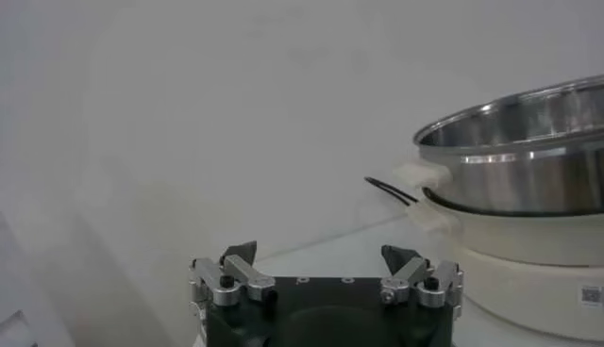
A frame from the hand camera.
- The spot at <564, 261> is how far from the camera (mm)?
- 278mm.
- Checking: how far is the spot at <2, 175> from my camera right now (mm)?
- 658mm.
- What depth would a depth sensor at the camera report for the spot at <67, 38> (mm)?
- 614mm.
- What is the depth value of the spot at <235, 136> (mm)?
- 660mm.
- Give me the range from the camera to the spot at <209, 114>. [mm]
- 649mm.
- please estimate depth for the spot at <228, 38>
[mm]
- 623mm.
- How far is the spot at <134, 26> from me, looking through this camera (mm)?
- 615mm.
